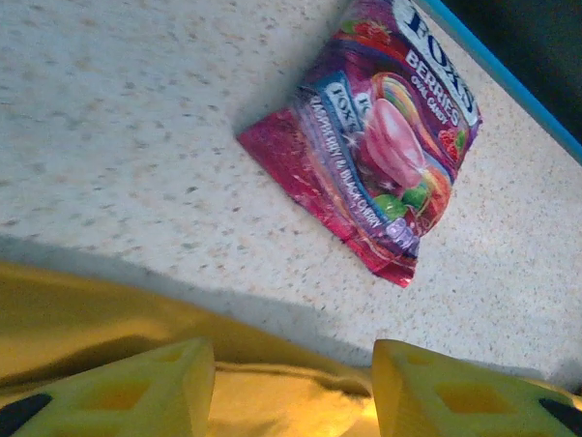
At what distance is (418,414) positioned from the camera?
0.062 m

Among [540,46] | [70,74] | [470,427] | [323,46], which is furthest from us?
[540,46]

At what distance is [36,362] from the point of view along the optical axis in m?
0.116

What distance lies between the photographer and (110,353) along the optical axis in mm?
133

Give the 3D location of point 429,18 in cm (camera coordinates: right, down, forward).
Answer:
(10.1, -14.6, 27.5)

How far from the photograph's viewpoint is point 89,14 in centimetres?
14.8

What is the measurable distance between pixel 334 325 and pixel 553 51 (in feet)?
1.012

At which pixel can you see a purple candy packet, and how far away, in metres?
(384, 134), 0.201 metres

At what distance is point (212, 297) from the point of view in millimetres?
173

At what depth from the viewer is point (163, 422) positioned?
6.1 centimetres

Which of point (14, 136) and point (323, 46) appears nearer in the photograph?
point (14, 136)

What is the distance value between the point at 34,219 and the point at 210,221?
0.068 metres

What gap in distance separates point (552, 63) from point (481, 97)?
0.308 ft

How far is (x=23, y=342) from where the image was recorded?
0.114m

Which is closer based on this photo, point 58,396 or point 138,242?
point 58,396

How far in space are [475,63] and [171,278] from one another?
288 mm

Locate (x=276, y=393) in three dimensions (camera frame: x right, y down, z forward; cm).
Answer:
(-0.6, 7.8, 16.6)

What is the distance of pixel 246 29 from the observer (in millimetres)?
187
